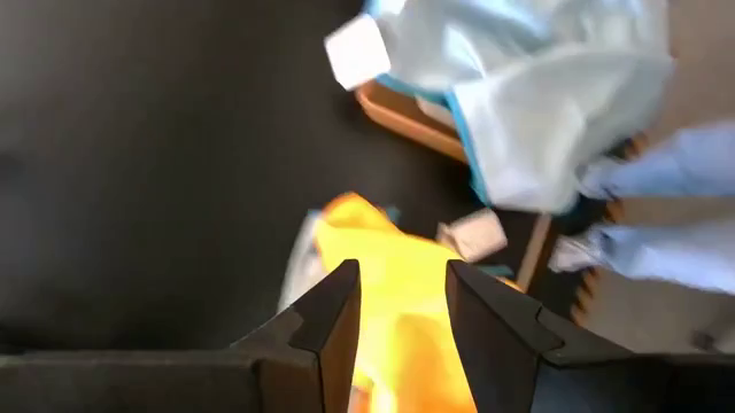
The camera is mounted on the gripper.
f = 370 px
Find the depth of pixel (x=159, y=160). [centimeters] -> Approximately 34.6 centimeters.
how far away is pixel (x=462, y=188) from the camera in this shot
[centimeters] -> I'd estimate 37.0 centimeters.
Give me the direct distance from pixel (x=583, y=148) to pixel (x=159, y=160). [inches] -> I get 14.9 inches.
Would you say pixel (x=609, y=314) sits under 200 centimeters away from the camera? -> yes
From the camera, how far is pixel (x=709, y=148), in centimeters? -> It's about 74.6 centimeters away.
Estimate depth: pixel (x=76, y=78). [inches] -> Approximately 13.3 inches.
